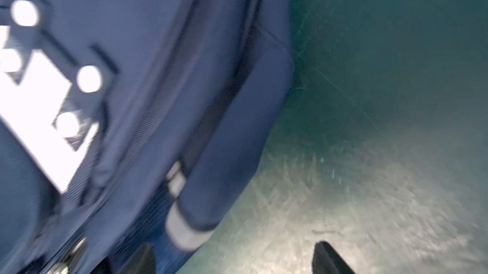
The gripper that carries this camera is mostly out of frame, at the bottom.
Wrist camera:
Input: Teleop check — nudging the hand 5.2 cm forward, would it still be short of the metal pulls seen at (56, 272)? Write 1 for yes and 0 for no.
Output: 0
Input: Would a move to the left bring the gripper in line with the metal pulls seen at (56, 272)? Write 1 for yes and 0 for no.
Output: 1
